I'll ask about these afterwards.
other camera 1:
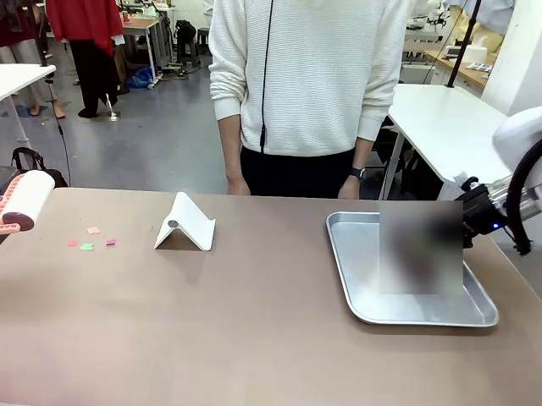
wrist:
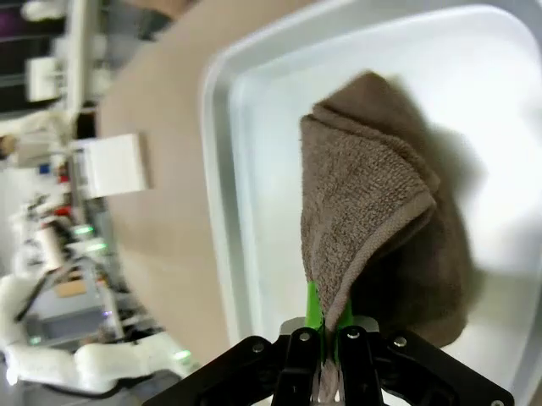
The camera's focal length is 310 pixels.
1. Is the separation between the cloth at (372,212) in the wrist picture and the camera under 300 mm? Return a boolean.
true
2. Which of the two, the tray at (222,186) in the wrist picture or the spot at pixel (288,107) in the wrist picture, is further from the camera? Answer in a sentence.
Of the tray at (222,186) in the wrist picture and the spot at pixel (288,107) in the wrist picture, the camera is farther from the tray at (222,186) in the wrist picture.
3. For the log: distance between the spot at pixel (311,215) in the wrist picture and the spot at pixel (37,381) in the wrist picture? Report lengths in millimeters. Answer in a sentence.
A string stretched from the spot at pixel (311,215) in the wrist picture to the spot at pixel (37,381) in the wrist picture would measure 968 mm.
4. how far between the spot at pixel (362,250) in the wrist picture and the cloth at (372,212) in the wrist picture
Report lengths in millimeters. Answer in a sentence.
Taking depth into account, the spot at pixel (362,250) in the wrist picture and the cloth at (372,212) in the wrist picture are 16 mm apart.
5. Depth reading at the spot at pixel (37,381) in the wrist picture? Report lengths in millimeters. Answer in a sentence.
From the lens, the spot at pixel (37,381) in the wrist picture is about 617 mm away.
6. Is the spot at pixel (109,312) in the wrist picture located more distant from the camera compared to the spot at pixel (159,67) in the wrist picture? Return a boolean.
true
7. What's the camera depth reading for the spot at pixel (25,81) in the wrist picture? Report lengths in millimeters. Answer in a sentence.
In camera coordinates, the spot at pixel (25,81) in the wrist picture has a depth of 4201 mm.
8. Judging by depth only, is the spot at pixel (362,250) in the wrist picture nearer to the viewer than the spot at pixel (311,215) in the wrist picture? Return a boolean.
true
